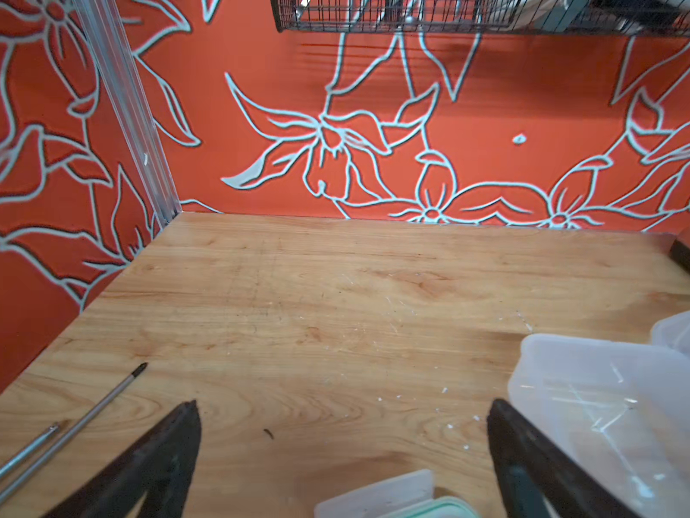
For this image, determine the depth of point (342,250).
I'd say 45.5 cm.

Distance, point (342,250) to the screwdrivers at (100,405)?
approx 32.3 cm

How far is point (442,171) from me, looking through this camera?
Somewhere near 49.6 cm.

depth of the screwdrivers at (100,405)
Roughly 26.3 cm.

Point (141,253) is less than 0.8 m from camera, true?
Yes.

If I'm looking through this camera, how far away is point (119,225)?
Depth: 44.5 cm.

